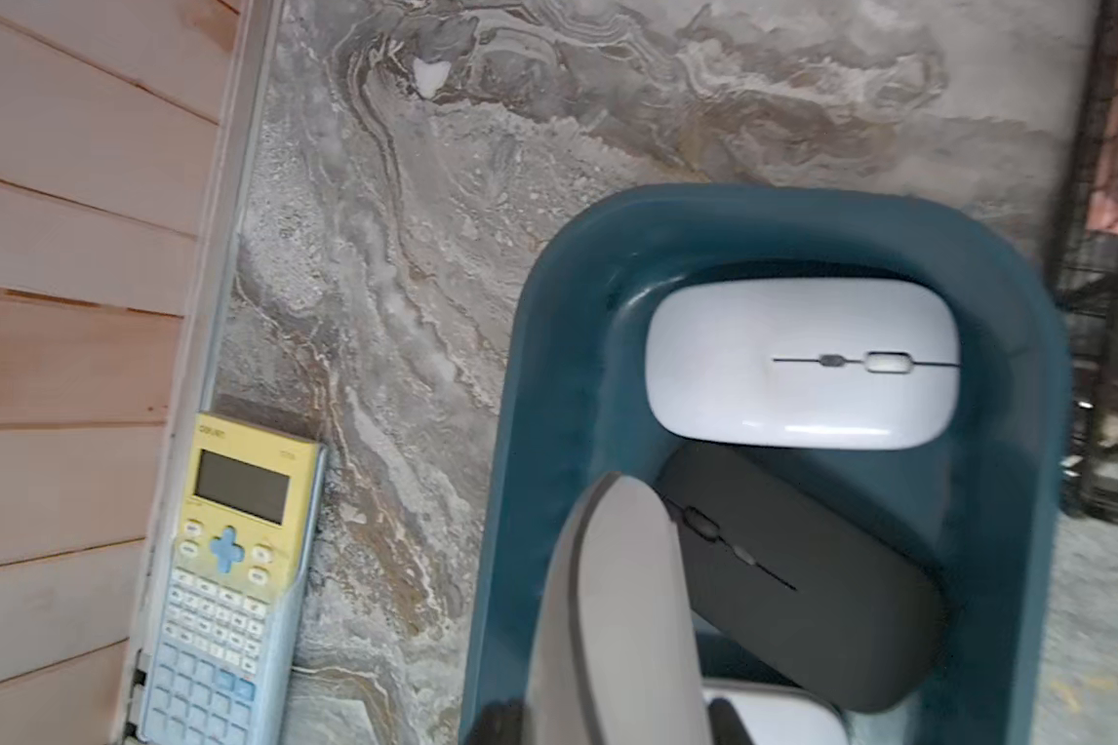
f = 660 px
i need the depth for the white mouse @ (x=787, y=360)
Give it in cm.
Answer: Somewhere near 23.0 centimetres.
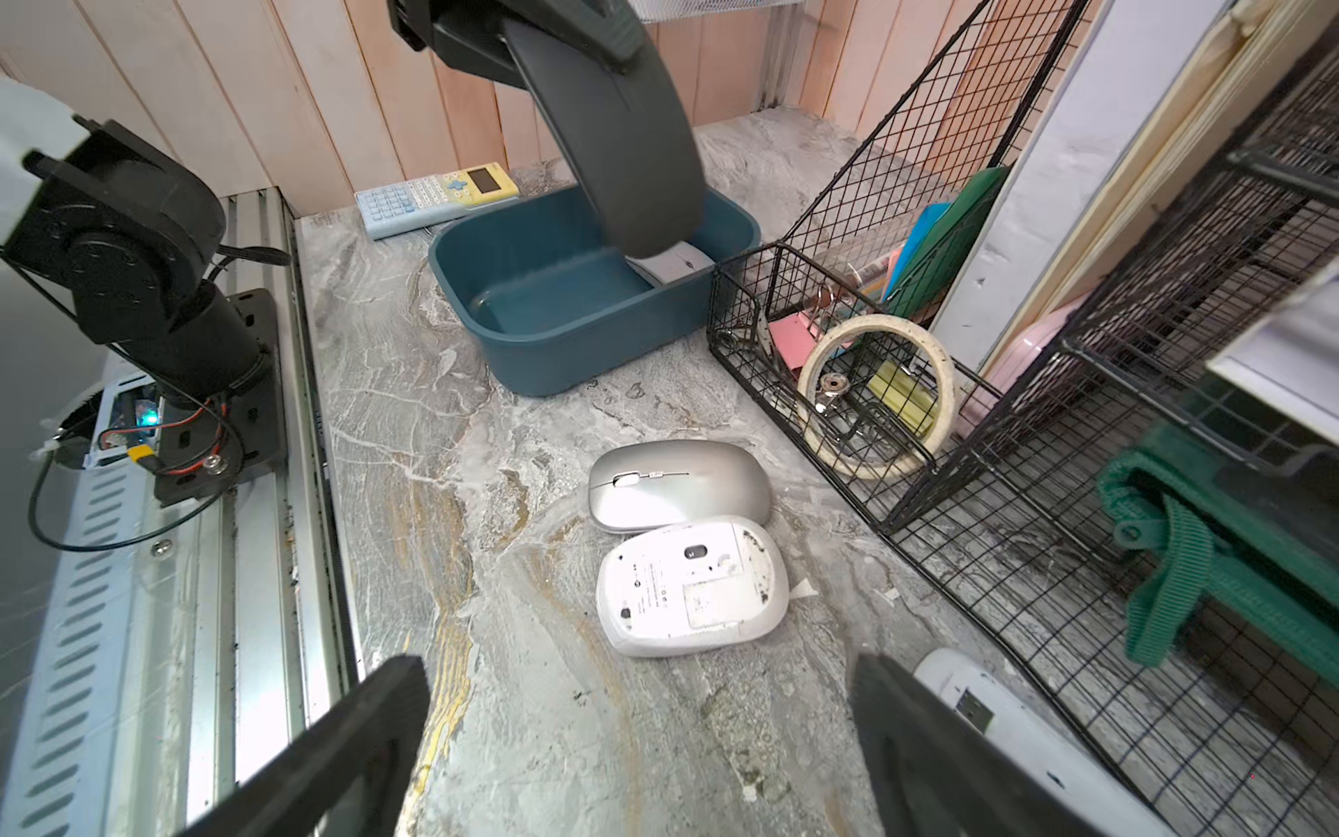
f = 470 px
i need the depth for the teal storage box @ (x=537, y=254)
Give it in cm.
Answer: Somewhere near 42.4 centimetres.
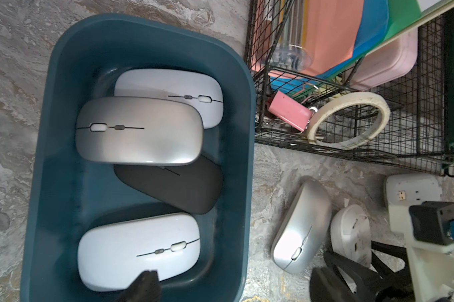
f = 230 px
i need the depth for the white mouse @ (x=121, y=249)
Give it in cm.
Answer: Somewhere near 20.6 centimetres.
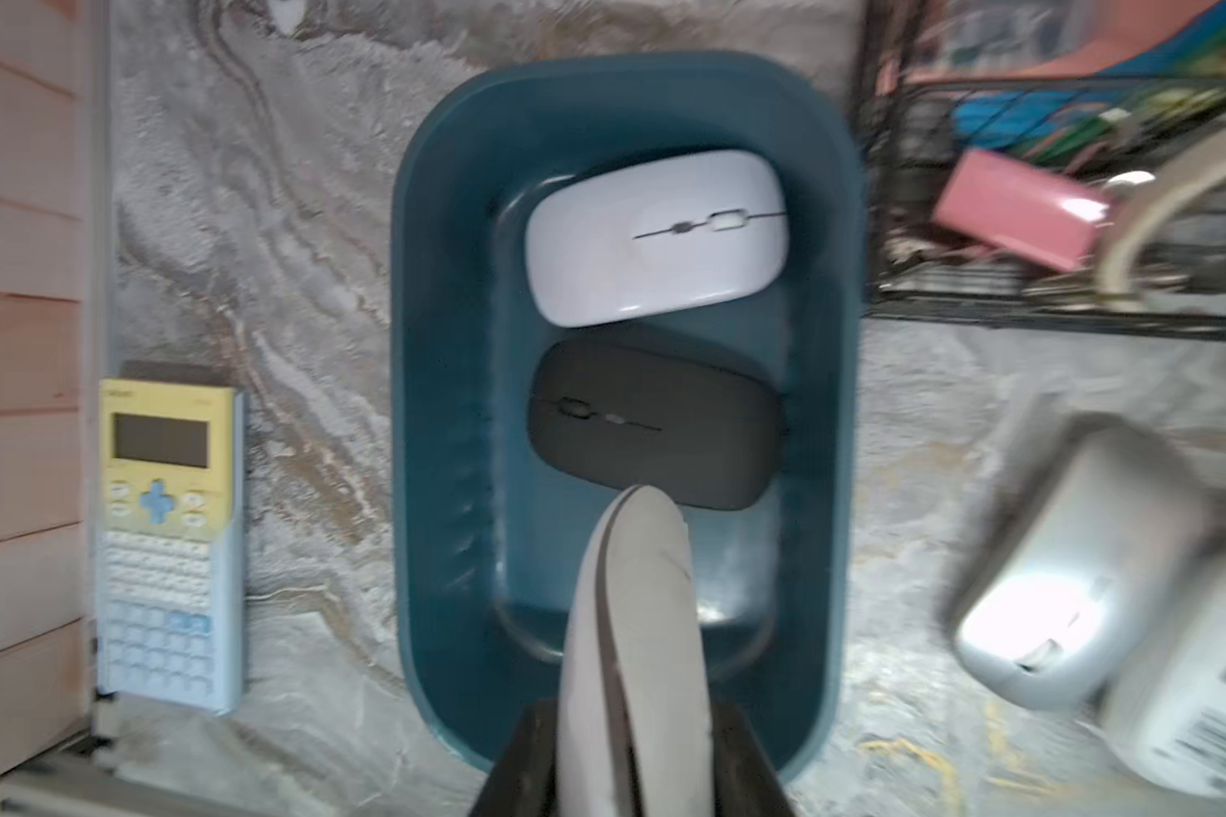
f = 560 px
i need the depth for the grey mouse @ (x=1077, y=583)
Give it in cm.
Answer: Somewhere near 21.3 centimetres.
